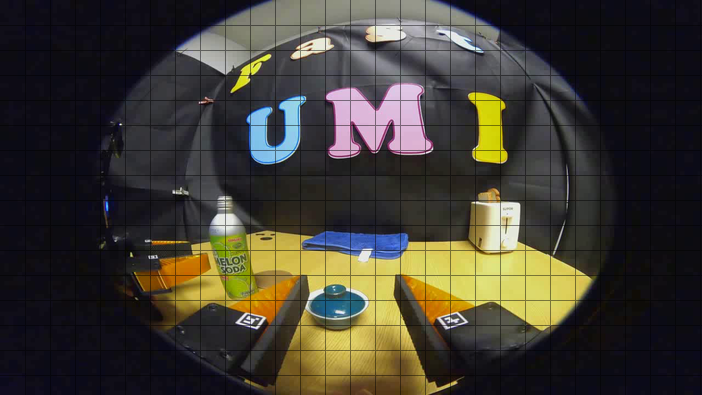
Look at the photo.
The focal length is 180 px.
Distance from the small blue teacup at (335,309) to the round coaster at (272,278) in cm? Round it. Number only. 22
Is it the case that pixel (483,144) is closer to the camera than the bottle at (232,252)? no
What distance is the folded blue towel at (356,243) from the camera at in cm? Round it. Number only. 61
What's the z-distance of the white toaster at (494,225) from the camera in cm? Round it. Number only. 37
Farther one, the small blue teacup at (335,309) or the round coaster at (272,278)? round coaster
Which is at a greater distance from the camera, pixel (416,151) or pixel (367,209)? pixel (367,209)
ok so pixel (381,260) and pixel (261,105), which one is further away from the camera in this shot pixel (261,105)
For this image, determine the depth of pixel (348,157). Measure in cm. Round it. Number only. 65
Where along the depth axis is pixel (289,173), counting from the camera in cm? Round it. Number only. 74
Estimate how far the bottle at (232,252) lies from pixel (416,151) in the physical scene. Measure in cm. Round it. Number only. 61
